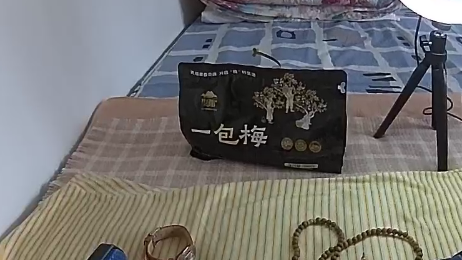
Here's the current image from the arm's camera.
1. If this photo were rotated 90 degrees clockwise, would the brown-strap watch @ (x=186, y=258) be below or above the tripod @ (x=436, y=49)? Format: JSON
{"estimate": "above"}
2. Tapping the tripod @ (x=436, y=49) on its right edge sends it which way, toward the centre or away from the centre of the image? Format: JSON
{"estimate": "toward the centre"}
